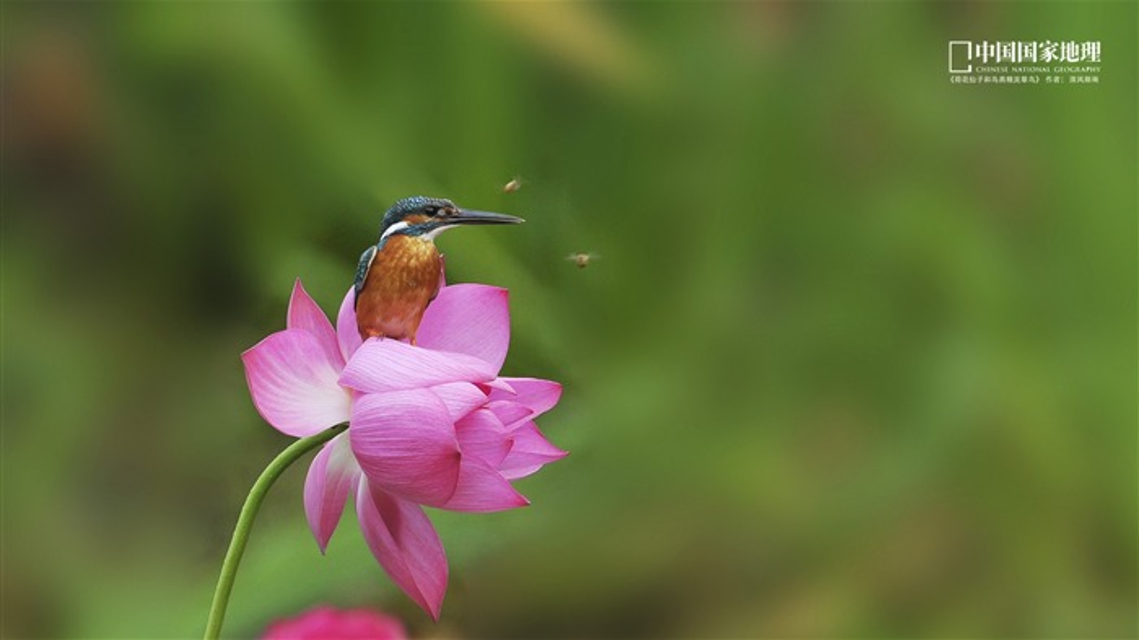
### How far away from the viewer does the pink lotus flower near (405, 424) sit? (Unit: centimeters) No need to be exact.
around 100 cm

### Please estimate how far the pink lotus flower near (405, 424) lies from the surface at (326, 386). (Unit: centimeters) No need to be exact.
around 7 cm

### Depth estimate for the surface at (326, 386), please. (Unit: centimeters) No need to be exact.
around 104 cm

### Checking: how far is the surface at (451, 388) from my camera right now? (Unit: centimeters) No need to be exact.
around 101 cm

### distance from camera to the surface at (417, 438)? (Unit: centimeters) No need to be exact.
around 99 cm

